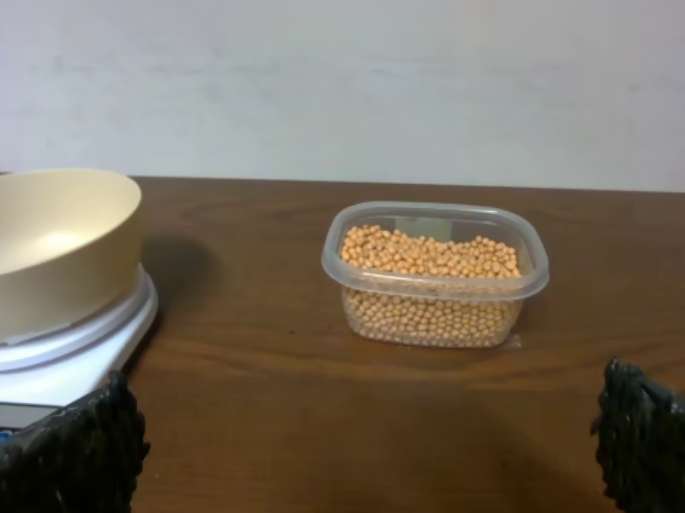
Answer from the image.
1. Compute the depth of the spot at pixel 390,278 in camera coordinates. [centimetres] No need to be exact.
approx. 30 cm
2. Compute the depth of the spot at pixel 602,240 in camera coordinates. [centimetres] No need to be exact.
approx. 47 cm
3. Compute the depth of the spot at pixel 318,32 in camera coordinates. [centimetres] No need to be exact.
approx. 53 cm
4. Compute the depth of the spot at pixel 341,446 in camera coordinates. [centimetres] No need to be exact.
approx. 28 cm
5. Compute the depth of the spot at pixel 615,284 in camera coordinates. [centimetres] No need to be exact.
approx. 41 cm
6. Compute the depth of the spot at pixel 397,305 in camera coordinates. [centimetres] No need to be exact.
approx. 32 cm
